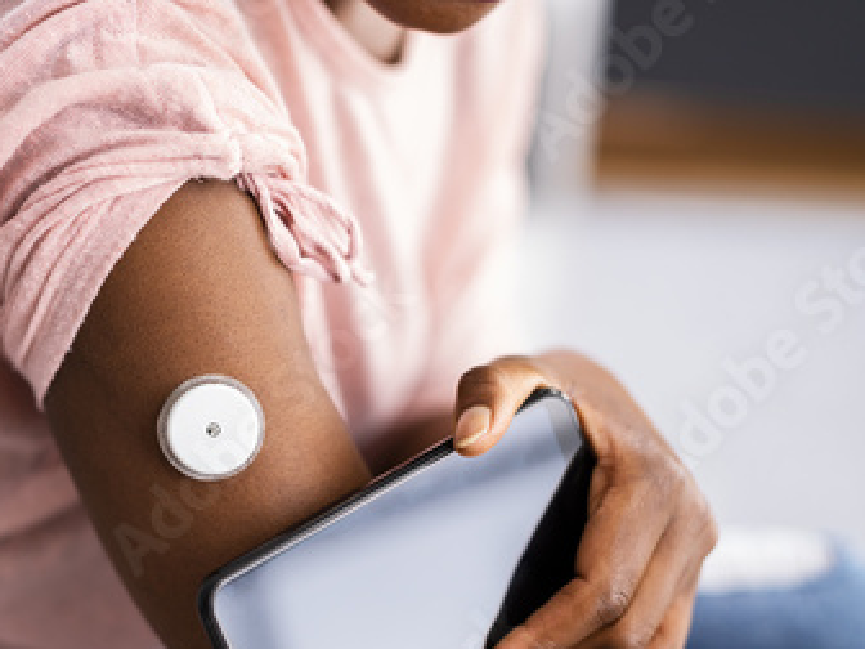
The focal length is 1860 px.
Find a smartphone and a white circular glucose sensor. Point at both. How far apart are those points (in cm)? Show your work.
Smartphone: pixel (400, 583), depth: about 66.0 cm
White circular glucose sensor: pixel (209, 428), depth: about 59.9 cm
Gap in the image plane: about 8.5 cm
Depth gap = 66.0 - 59.9 = 6.1 cm
Straight-line distance = sqrt(gap in the image plane^2 + depth gap^2) = sqrt(8.5^2 + 6.1^2) = 10.5 cm
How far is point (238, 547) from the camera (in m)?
0.616
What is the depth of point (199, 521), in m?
0.617
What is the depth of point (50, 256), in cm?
58.8
